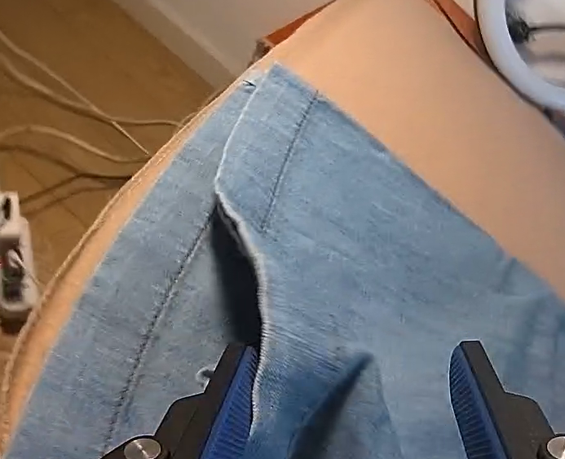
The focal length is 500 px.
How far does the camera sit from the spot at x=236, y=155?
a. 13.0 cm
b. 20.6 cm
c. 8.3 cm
b
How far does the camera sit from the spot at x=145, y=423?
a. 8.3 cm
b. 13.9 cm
b
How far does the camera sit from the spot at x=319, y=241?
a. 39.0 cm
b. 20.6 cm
b
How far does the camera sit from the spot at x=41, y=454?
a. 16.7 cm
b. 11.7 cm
b
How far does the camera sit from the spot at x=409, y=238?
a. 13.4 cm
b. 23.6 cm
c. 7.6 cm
b
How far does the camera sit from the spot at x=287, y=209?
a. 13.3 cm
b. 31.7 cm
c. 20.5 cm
c
